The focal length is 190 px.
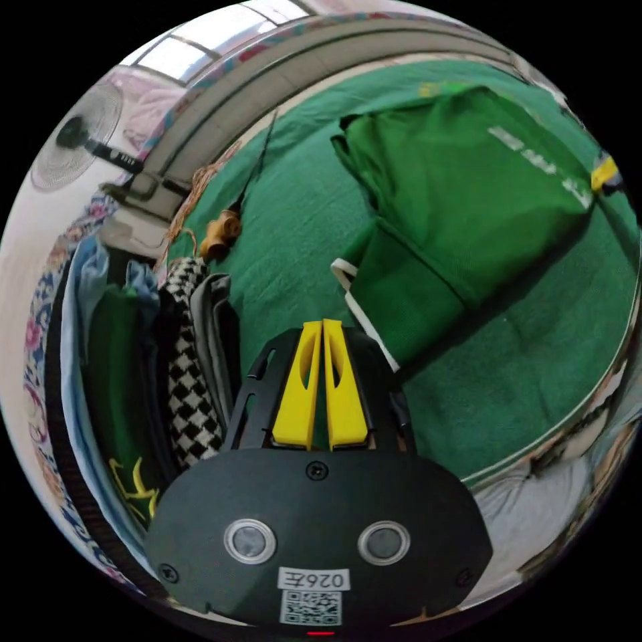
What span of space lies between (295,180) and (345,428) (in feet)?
1.06

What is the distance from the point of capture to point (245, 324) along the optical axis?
25.6cm

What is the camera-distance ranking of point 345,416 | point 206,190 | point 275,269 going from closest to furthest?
point 345,416 < point 275,269 < point 206,190

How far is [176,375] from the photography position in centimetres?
16.5

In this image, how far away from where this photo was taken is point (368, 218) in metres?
0.18

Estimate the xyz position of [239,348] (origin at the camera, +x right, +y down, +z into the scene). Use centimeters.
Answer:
(-12.6, 3.1, 25.6)

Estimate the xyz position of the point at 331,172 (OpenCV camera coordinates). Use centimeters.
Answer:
(0.8, -21.2, 20.8)

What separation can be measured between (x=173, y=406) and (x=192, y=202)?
1.942 feet

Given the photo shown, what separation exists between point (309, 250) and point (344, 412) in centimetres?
19.5

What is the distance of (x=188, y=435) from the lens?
149 mm

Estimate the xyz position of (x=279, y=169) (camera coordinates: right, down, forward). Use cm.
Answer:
(-8.6, -29.0, 26.9)

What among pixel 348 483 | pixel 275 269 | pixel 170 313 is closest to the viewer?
pixel 348 483

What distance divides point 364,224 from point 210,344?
23.0 centimetres

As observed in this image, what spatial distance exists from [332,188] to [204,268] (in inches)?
9.45

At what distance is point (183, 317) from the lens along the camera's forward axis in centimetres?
19.3

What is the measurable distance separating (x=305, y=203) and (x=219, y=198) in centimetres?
29.3

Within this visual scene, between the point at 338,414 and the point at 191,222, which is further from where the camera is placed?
the point at 191,222

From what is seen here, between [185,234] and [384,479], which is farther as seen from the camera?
[185,234]

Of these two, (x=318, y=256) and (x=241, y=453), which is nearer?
(x=241, y=453)

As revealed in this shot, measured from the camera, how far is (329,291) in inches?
7.88

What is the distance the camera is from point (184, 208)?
44.2cm

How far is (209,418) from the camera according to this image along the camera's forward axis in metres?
0.17

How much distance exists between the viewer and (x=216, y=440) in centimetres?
16.6
